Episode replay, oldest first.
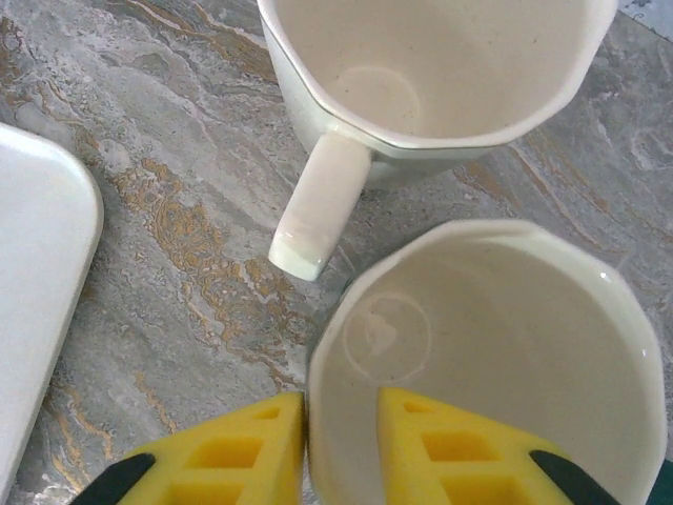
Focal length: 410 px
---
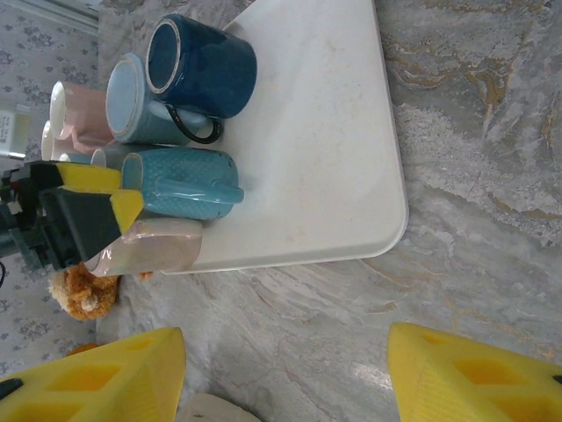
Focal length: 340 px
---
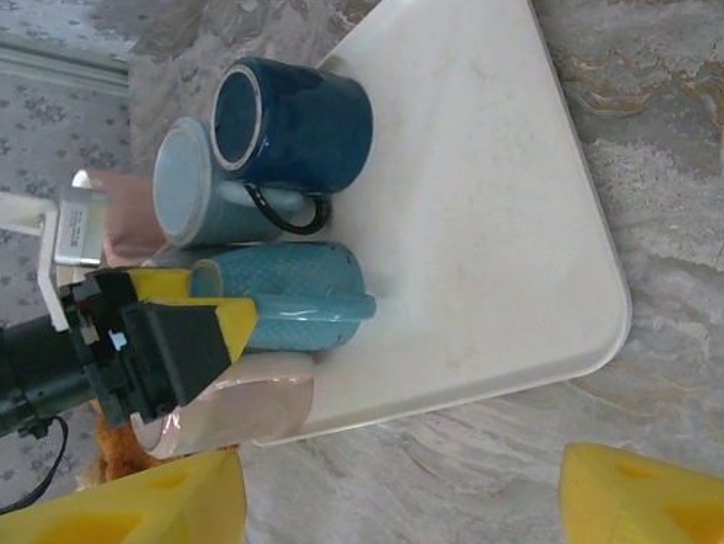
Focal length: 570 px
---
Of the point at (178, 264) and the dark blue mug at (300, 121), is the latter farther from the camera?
no
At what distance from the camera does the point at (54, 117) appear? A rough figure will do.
0.79 m
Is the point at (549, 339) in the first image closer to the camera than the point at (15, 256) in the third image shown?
yes
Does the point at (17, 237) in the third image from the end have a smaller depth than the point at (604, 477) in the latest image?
no
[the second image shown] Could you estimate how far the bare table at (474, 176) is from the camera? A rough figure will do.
0.22 m
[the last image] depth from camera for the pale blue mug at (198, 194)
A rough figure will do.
0.43 m
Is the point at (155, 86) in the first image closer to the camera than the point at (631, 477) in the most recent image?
no
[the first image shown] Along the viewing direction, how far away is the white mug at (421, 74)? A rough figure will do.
0.20 m
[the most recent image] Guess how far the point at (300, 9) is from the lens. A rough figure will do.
0.48 m
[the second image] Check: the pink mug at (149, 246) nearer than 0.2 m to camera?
no
